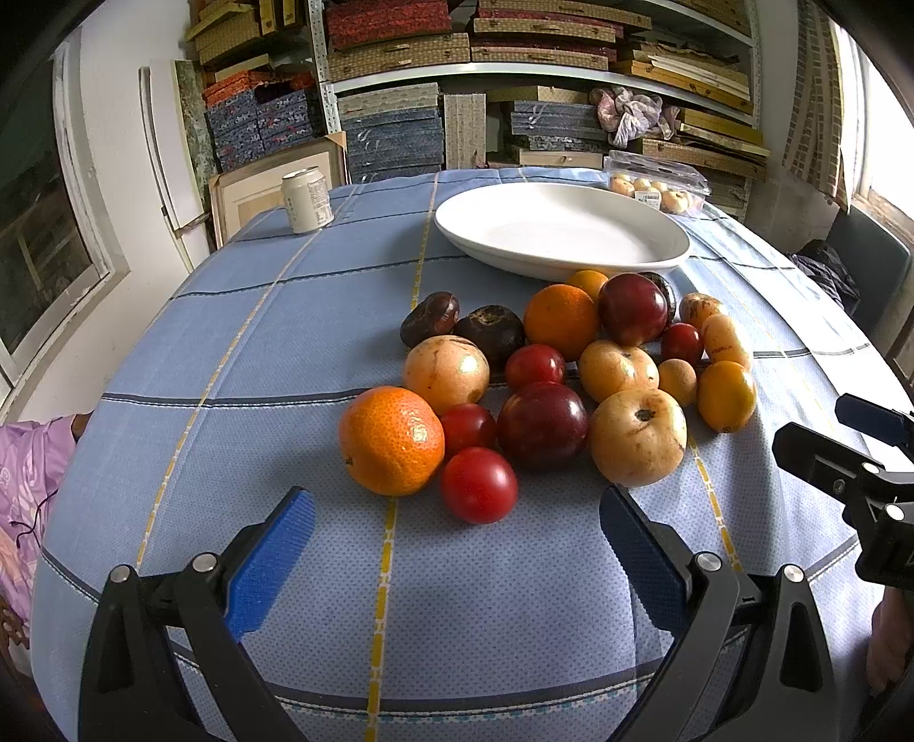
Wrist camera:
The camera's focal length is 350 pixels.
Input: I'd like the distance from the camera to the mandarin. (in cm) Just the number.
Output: 13.0
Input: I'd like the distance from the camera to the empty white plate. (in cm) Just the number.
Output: 34.6
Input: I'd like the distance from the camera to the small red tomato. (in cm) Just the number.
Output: 13.1
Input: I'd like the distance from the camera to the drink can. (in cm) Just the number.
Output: 39.2
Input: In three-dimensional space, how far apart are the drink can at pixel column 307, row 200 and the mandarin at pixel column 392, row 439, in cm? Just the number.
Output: 41.9
